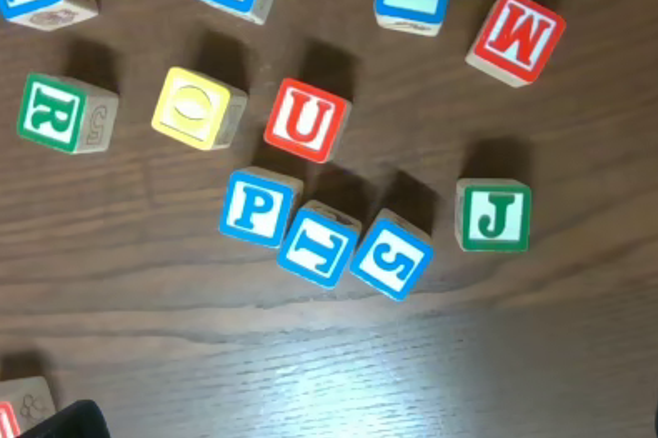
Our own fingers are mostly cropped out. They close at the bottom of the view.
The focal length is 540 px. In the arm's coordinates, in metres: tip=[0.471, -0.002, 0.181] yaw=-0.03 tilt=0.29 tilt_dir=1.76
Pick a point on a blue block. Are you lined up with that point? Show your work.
Blue block: pixel (393, 257)
Spot straight below the gripper: (387, 258)
Offset right in the image ≈ 0.003 m
Offset up in the image ≈ 0.001 m
Image right, in the arm's axes = (cos(yaw), sin(yaw)) = (cos(-0.03), sin(-0.03)) = (1.000, -0.030)
Image up, in the arm's axes = (-sin(yaw), cos(yaw)) = (0.030, 1.000)
Move = offset right · image right + offset up · image up = 0.003 · (1.000, -0.030) + 0.001 · (0.030, 1.000) = (0.003, 0.001) m
Goal = tip + move = (0.471, -0.002) + (0.003, 0.001) = (0.474, -0.001) m
Length of the move = √(0.003² + 0.001²) = 0.003 m
Lined up (within 0.02 m)? 0.003 < 0.02, so yes
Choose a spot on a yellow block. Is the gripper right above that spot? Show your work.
Yellow block: pixel (194, 100)
Spot straight below the gripper: (387, 258)
Offset right in the image ≈ -0.087 m
Offset up in the image ≈ 0.071 m
Image right, in the arm's axes = (cos(yaw), sin(yaw)) = (cos(-0.03), sin(-0.03)) = (1.000, -0.030)
Image up, in the arm's axes = (-sin(yaw), cos(yaw)) = (0.030, 1.000)
Move = offset right · image right + offset up · image up = -0.087 · (1.000, -0.030) + 0.071 · (0.030, 1.000) = (-0.085, 0.074) m
Goal = tip + move = (0.471, -0.002) + (-0.085, 0.074) = (0.386, 0.072) m
Length of the move = √((-0.085)² + 0.074²) = 0.113 m
Lined up (within 0.02 m)? 0.113 ≥ 0.02, so no
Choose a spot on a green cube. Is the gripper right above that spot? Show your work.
Green cube: pixel (493, 200)
Spot straight below the gripper: (387, 258)
Offset right in the image ≈ 0.047 m
Offset up in the image ≈ 0.028 m
Image right, in the arm's axes = (cos(yaw), sin(yaw)) = (cos(-0.03), sin(-0.03)) = (1.000, -0.030)
Image up, in the arm's axes = (-sin(yaw), cos(yaw)) = (0.030, 1.000)
Move = offset right · image right + offset up · image up = 0.047 · (1.000, -0.030) + 0.028 · (0.030, 1.000) = (0.048, 0.027) m
Goal = tip + move = (0.471, -0.002) + (0.048, 0.027) = (0.519, 0.025) m
Length of the move = √(0.048² + 0.027²) = 0.055 m
Lined up (within 0.02 m)? 0.055 ≥ 0.02, so no
